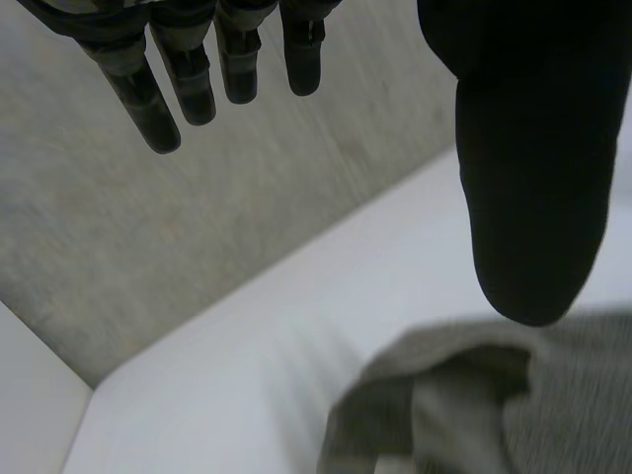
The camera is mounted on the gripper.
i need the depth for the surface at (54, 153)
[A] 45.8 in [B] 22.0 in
[B]

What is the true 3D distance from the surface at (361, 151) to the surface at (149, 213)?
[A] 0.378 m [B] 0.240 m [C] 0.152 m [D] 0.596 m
[A]

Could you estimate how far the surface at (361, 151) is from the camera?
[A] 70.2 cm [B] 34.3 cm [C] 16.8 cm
[A]

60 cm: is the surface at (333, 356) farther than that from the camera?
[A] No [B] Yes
[A]

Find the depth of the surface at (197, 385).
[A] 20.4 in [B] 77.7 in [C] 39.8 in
[A]

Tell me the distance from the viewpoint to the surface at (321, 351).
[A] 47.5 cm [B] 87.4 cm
[A]

